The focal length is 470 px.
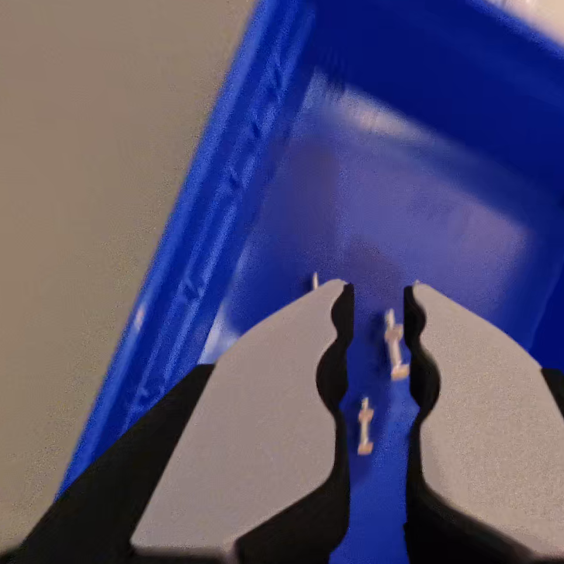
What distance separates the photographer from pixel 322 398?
0.086 metres

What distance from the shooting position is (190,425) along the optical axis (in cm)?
8.3

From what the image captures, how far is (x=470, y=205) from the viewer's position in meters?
0.270

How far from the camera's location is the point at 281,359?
0.097m

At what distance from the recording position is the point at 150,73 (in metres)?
0.276

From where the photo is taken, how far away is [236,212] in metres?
0.229

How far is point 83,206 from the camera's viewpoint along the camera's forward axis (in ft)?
0.908

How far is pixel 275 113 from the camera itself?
22.5 centimetres
